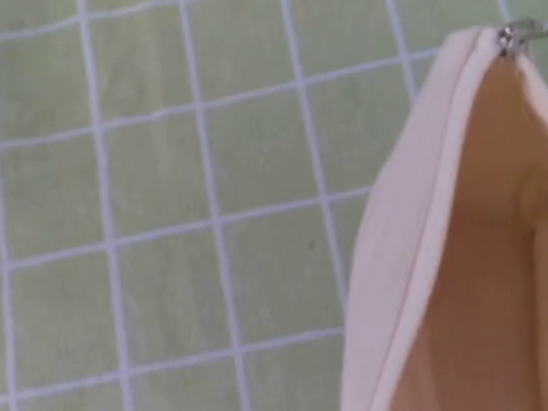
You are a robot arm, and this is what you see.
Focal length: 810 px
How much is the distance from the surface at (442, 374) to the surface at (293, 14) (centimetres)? 16.0cm
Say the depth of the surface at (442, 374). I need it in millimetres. 277mm
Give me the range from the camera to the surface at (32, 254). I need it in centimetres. 31.6cm
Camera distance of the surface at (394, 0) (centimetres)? 34.0cm
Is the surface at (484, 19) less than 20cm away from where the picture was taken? no
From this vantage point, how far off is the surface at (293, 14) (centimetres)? 34.4cm
